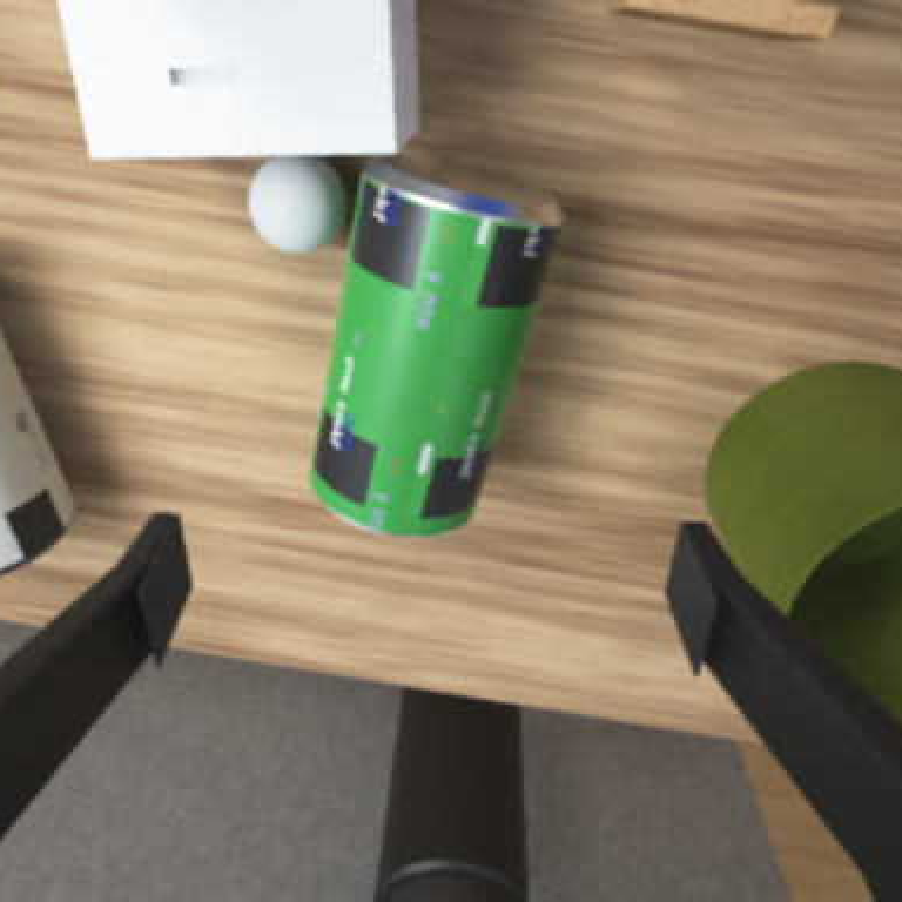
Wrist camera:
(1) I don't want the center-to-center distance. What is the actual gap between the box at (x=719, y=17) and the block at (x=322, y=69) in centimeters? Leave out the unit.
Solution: 6.2
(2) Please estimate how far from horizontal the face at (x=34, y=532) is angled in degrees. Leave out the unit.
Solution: 65
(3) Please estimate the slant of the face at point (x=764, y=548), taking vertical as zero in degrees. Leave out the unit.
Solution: 0
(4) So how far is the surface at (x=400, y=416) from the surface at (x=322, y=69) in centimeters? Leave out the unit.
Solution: 10.4
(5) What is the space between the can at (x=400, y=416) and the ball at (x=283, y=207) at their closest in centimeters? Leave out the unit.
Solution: 0.8
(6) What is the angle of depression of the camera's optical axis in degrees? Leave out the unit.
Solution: 63
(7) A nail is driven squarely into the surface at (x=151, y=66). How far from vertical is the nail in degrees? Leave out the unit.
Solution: 0
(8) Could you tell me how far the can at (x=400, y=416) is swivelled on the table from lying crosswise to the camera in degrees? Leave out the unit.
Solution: 76
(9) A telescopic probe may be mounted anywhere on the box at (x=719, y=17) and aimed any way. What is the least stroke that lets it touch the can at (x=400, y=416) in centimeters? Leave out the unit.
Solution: 5.6
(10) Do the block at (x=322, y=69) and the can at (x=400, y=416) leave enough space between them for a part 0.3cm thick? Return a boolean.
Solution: True
